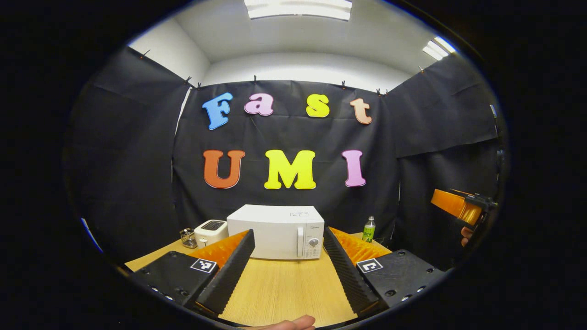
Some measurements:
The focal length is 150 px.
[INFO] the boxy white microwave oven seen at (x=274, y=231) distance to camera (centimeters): 50.9
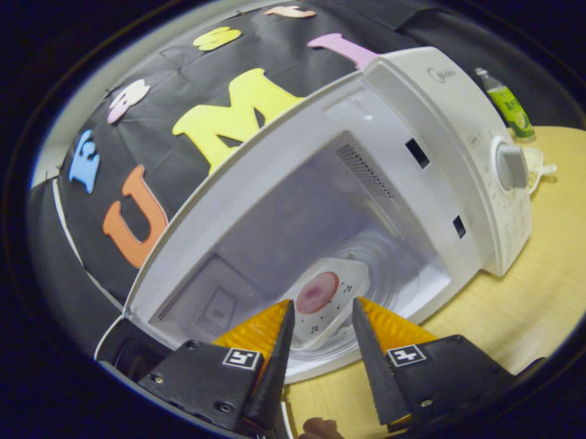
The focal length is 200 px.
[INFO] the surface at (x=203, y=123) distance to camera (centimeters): 47.2
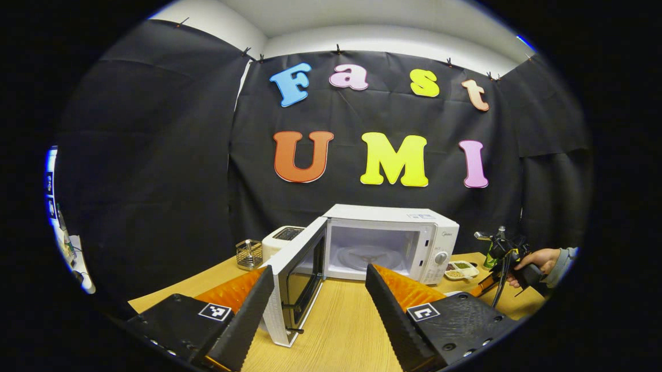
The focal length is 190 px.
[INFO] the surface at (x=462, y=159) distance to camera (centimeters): 73.6
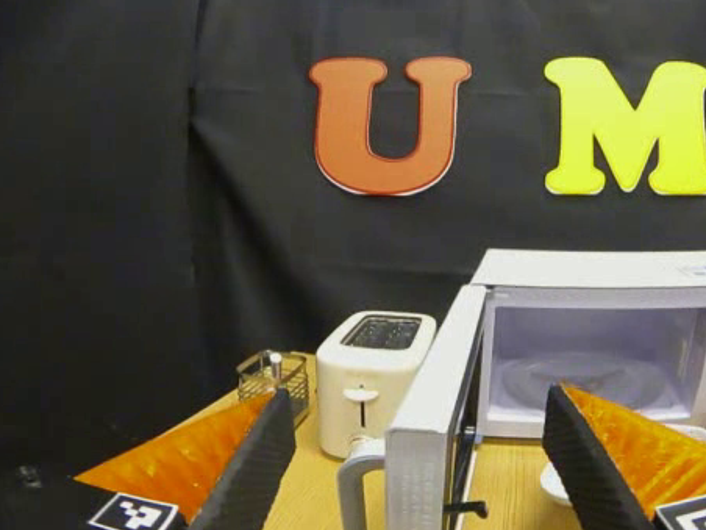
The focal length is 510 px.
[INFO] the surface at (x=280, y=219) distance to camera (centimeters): 93.3
